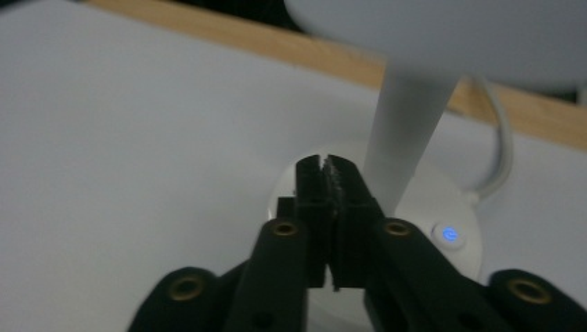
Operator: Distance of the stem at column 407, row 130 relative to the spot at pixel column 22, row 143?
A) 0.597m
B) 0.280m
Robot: B
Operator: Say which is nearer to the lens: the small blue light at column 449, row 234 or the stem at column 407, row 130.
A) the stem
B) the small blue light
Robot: A
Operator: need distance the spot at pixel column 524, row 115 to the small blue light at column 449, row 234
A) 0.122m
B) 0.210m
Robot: B
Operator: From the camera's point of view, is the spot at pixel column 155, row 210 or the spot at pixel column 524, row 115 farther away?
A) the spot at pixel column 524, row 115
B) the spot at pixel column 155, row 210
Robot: A
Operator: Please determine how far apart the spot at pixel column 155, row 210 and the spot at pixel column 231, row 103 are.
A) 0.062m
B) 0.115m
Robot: B
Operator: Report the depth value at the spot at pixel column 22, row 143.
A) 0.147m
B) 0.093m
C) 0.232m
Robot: C
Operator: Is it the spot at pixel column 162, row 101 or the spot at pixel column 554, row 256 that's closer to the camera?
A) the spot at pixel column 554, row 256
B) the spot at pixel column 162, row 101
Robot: A
